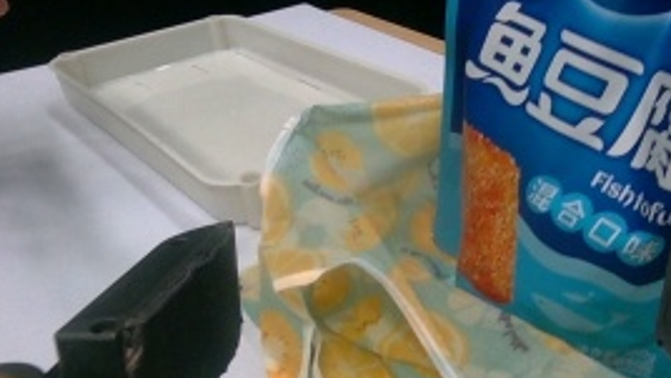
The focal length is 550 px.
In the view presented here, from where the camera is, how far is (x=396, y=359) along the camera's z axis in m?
0.255

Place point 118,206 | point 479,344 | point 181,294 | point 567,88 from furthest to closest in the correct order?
point 118,206 → point 479,344 → point 567,88 → point 181,294

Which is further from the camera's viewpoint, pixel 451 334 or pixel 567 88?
pixel 451 334

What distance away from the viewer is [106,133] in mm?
505

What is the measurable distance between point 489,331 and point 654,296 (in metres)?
0.069

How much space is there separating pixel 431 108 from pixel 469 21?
2.63 inches

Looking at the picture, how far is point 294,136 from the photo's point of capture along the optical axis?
0.302 metres

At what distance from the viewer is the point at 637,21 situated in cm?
18.7

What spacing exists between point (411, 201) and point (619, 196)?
6.16 inches

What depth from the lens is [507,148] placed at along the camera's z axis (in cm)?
23.4

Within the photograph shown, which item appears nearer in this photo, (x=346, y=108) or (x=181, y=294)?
(x=181, y=294)

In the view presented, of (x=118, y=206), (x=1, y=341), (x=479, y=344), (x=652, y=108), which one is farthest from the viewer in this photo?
(x=118, y=206)

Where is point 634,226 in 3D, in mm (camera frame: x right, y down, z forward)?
(108, 13, 186)

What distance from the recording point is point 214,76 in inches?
23.64

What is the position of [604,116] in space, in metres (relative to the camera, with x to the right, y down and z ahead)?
(0.102, -0.028, 0.199)

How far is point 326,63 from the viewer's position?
0.547m

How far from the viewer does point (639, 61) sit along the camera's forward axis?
0.190 m

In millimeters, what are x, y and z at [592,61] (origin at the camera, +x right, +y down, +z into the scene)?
(96, -48, 198)

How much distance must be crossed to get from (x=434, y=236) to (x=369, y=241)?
0.104m

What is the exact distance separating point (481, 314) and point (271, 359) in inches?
4.10

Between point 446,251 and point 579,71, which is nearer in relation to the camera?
point 579,71

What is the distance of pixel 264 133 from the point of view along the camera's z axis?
48.9 cm

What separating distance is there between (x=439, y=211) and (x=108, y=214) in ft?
0.774
